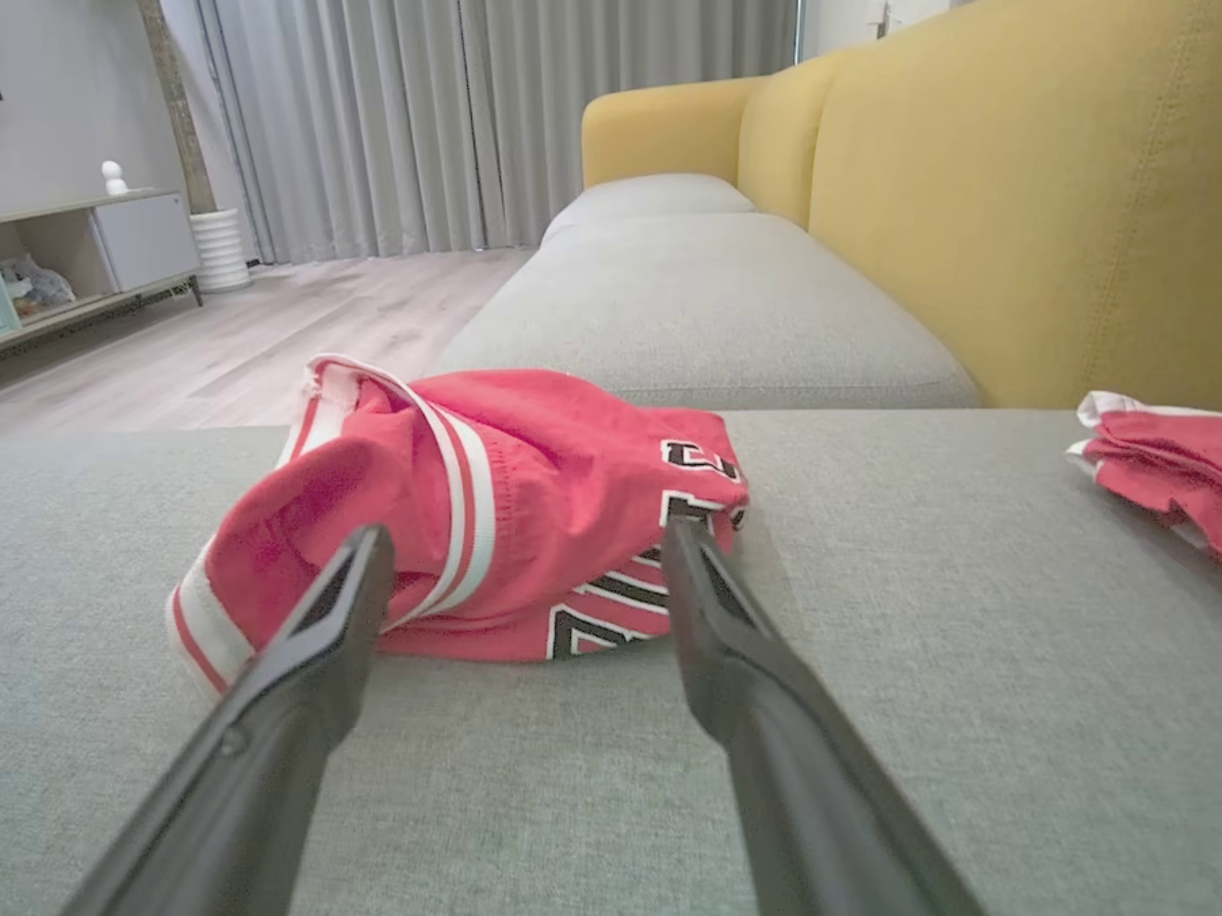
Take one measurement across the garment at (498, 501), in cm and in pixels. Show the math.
Real size ≈ 17.6 cm
Opposite edges: (220, 527), (743, 479)
Size in pixels = √((743 − 220)² + (527 − 479)²) = 525 px
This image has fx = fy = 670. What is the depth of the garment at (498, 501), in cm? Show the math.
Distance from the camera = focal length × real size / size in pixels = 670 × 17.6 / 525 = 22.5 cm
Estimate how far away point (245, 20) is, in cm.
336.9
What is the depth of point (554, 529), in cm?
21.5
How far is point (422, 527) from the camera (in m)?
0.21
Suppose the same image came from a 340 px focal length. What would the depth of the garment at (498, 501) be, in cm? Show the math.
Distance from the camera = focal length × real size / size in pixels = 340 × 17.6 / 525 = 11.4 cm
